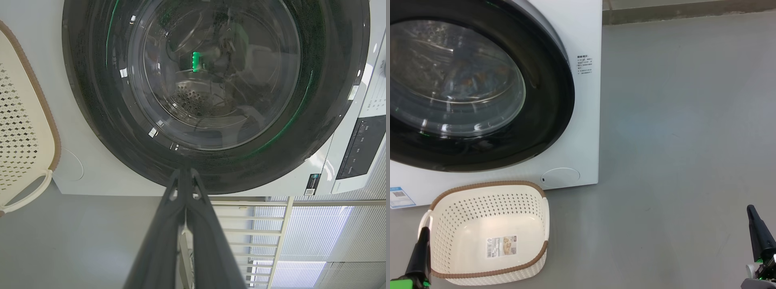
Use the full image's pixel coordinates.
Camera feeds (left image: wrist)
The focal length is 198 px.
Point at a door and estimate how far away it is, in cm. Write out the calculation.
Pixel: (319, 120)
Endpoints: (75, 97), (348, 97)
Span in the image = 348 - 75 = 273 px
Physical span ≈ 42.6 cm
Distance from the camera = focal length × physical span / span in the image = 198 × 42.6 / 273 = 30.9 cm
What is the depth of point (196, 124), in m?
0.387
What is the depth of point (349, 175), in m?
0.387
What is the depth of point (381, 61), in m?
0.273
